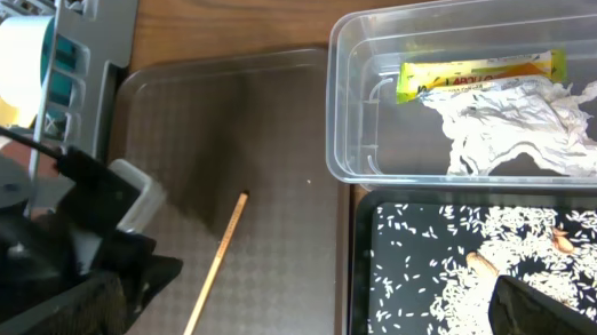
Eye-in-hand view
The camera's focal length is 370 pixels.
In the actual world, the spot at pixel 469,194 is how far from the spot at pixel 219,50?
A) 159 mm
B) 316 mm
B
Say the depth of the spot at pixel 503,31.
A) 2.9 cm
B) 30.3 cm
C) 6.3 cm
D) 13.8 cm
B
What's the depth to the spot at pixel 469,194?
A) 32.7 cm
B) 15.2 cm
A
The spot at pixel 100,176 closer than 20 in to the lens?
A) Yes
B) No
A
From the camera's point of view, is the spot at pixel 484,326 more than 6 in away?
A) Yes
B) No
A
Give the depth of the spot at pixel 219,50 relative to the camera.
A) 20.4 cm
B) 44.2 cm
B
